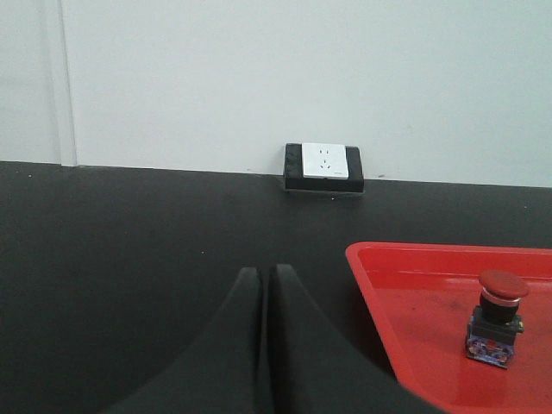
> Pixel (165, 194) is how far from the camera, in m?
0.738 m
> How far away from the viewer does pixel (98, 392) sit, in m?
0.330 m
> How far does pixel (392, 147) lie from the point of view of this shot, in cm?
86.7 cm
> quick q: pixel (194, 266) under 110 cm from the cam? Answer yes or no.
yes
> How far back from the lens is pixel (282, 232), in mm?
618 mm
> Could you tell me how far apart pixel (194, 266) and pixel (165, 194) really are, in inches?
10.1 in
